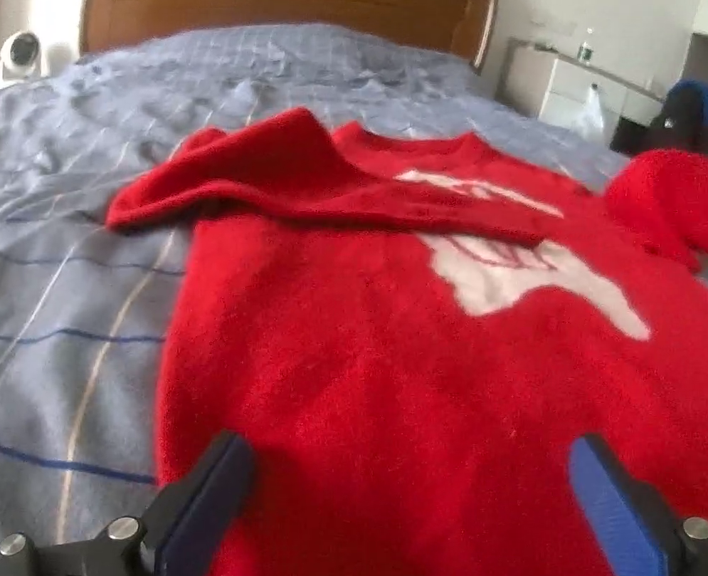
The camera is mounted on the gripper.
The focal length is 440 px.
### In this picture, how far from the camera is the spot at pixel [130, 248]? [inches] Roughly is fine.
Somewhere near 8in.

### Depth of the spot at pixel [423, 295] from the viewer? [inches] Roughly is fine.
Roughly 7in from the viewpoint.

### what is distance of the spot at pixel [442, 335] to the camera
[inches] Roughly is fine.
The depth is 6in.

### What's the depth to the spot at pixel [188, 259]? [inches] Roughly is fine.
The depth is 7in.

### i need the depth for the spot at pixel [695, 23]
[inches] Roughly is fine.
It's 65in away.

